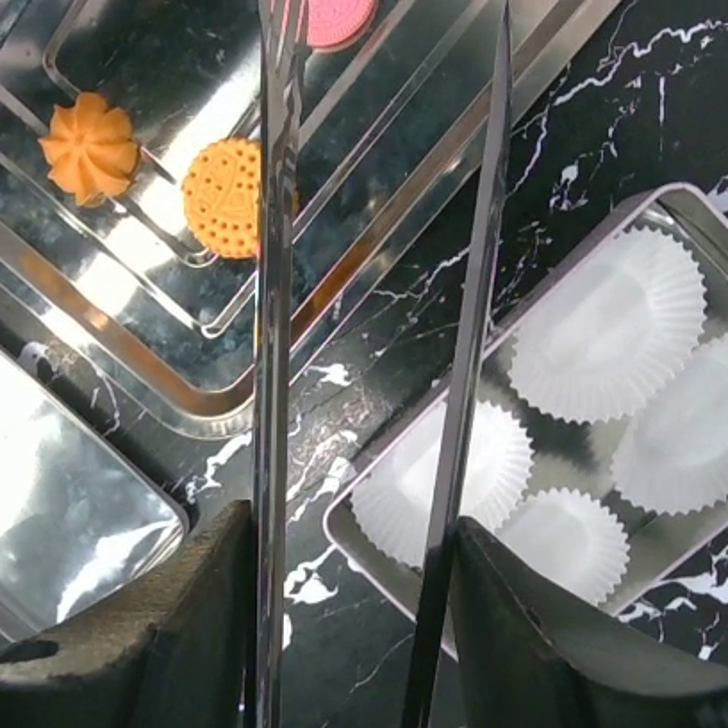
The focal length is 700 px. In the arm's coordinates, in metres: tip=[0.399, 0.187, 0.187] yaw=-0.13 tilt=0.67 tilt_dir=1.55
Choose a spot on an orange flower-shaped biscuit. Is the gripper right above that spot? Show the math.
Orange flower-shaped biscuit: pixel (91, 150)
Where the gripper would land: (390, 400)
Offset right in the picture ~ -0.126 m
Offset up in the picture ~ 0.109 m
Picture right, in the arm's axes = (cos(yaw), sin(yaw)) = (cos(-0.13), sin(-0.13)) = (0.992, -0.130)
Picture up, in the arm's axes = (-sin(yaw), cos(yaw)) = (0.130, 0.992)
Move = offset right * picture right + offset up * picture up = -0.126 * (0.992, -0.130) + 0.109 * (0.130, 0.992) = (-0.111, 0.125) m
New position = tip + move = (0.399, 0.187) + (-0.111, 0.125) = (0.288, 0.312) m
Distance to move = sqrt((-0.111)**2 + 0.125**2) = 0.167 m
Lined up (within 0.02 m)? 0.167 >= 0.02, so no
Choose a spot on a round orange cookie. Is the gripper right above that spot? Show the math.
Round orange cookie: pixel (222, 182)
Where the gripper would land: (390, 400)
Offset right in the picture ~ -0.070 m
Offset up in the picture ~ 0.095 m
Picture right, in the arm's axes = (cos(yaw), sin(yaw)) = (cos(-0.13), sin(-0.13)) = (0.992, -0.130)
Picture up, in the arm's axes = (-sin(yaw), cos(yaw)) = (0.130, 0.992)
Move = offset right * picture right + offset up * picture up = -0.070 * (0.992, -0.130) + 0.095 * (0.130, 0.992) = (-0.057, 0.103) m
New position = tip + move = (0.399, 0.187) + (-0.057, 0.103) = (0.342, 0.290) m
Distance to move = sqrt((-0.057)**2 + 0.103**2) = 0.118 m
Lined up (within 0.02 m)? 0.118 >= 0.02, so no
